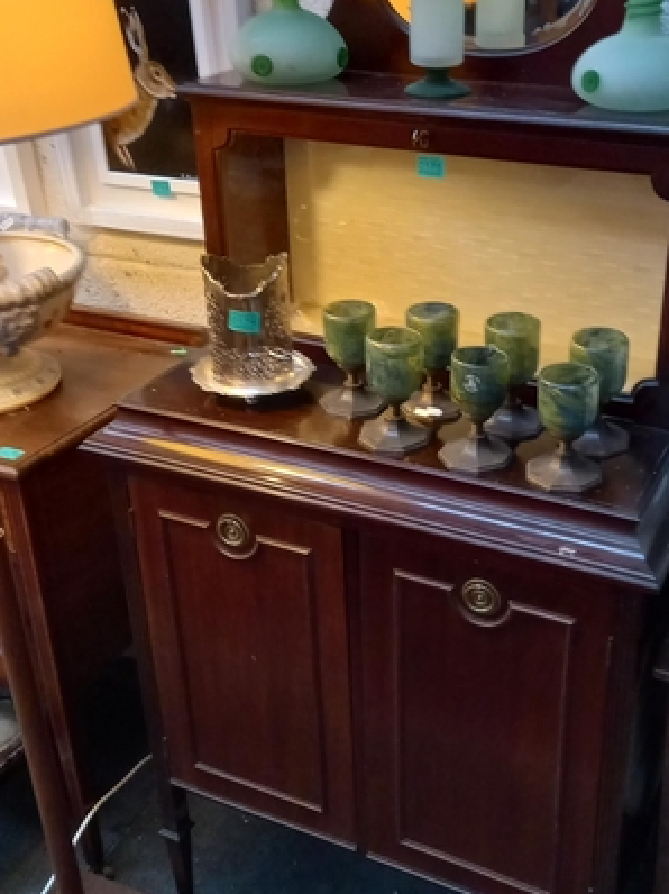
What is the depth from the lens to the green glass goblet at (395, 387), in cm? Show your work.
Edges: (394, 326), (393, 455)
Actual size parallel to the image plane ≈ 14.7 cm
Size in the image = √((394 - 393)² + (455 - 326)²) = 129 px
Focal length ≈ 1060 px
Depth = focal length × actual size / size in the image = 1060 × 14.7 / 129 = 120.8 cm
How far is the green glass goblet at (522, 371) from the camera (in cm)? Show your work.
Edges: (512, 311), (514, 447)
Actual size parallel to the image plane ≈ 16.0 cm
Size in the image = √((514 - 512)² + (447 - 311)²) = 136 px
Depth = focal length × actual size / size in the image = 1060 × 16.0 / 136 = 124.7 cm
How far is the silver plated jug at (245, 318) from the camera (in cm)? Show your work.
Edges: (253, 263), (253, 400)
Actual size parallel to the image plane ≈ 17.2 cm
Size in the image = 400 - 263 = 137 px
Depth = focal length × actual size / size in the image = 1060 × 17.2 / 137 = 133.1 cm
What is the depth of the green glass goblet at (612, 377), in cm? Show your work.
Edges: (599, 326), (598, 459)
Actual size parallel to the image plane ≈ 15.4 cm
Size in the image = √((599 - 598)² + (459 - 326)²) = 133 px
Depth = focal length × actual size / size in the image = 1060 × 15.4 / 133 = 122.7 cm
